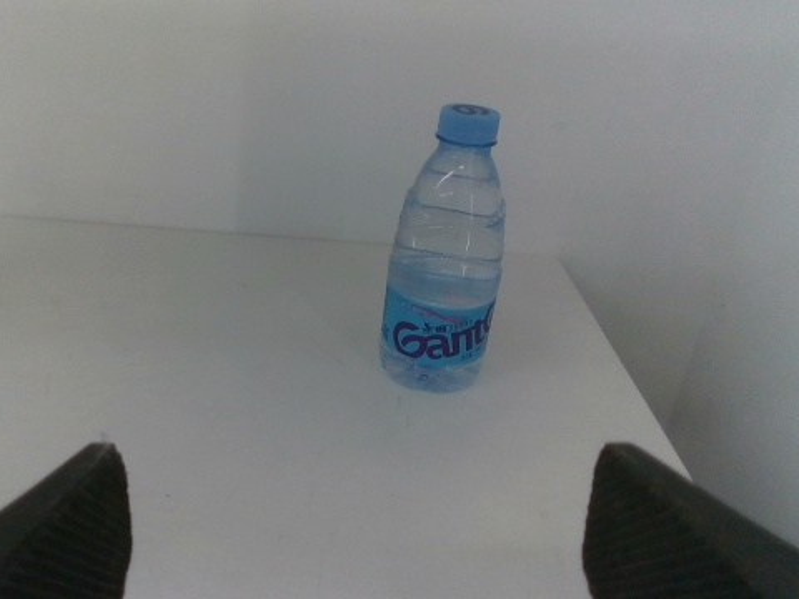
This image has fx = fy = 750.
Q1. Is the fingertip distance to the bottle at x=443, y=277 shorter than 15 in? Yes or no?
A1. yes

